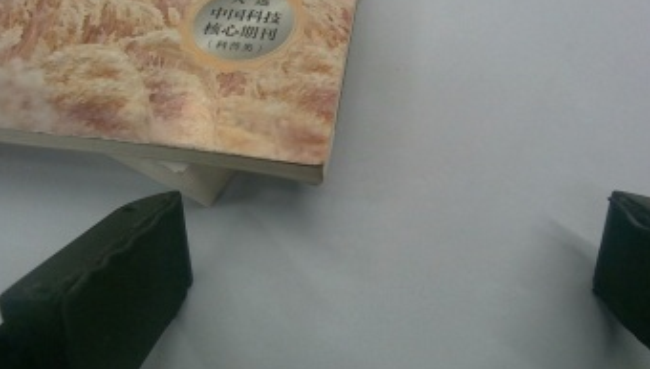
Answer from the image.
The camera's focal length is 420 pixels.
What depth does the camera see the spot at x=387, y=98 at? 119 mm
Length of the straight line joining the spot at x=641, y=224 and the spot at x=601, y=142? 50 mm
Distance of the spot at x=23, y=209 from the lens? 111 mm
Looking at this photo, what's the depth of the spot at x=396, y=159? 110 mm
